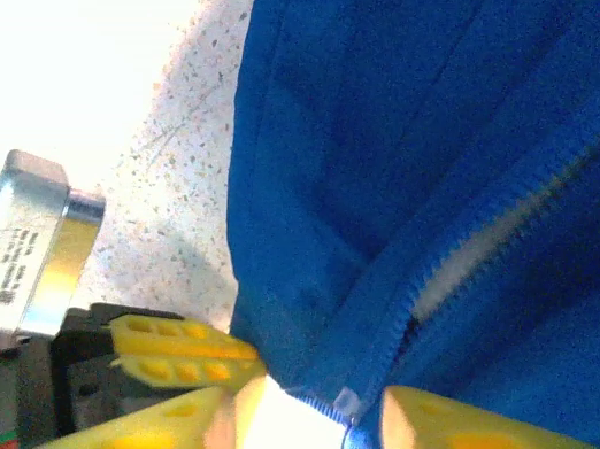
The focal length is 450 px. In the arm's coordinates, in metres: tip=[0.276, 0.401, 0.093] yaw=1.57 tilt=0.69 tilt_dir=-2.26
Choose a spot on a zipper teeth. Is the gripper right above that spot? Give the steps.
Zipper teeth: at (535, 203)
Going straight down, the gripper lands at: (392, 352)
Error right in the picture ≈ 0.037 m
Error up in the picture ≈ 0.042 m
Picture right, in the arm's axes = (cos(yaw), sin(yaw)) = (cos(1.57), sin(1.57)) = (0.001, 1.000)
Picture up, in the arm's axes = (-sin(yaw), cos(yaw)) = (-1.000, 0.001)
Move = error right × picture right + error up × picture up = 0.037 × (0.001, 1.000) + 0.042 × (-1.000, 0.001) = (-0.042, 0.037) m
Goal = tip + move = (0.276, 0.401) + (-0.042, 0.037) = (0.234, 0.438) m
Distance to move = √((-0.042)² + 0.037²) = 0.056 m
Lined up (within 0.02 m)? 0.056 ≥ 0.02, so no
